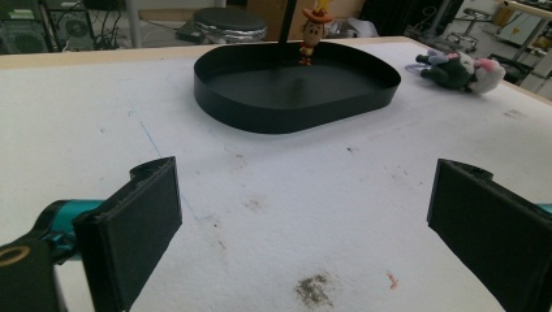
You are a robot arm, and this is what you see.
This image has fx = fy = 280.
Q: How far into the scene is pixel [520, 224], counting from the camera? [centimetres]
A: ~6.5 cm.
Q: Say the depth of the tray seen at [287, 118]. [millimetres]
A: ~288 mm.
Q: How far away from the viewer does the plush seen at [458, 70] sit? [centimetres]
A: ~46.5 cm.
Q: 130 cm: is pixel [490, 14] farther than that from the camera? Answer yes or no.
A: Yes.
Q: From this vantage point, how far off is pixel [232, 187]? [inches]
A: ~9.0 in.
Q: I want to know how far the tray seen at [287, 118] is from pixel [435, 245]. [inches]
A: ~6.7 in.
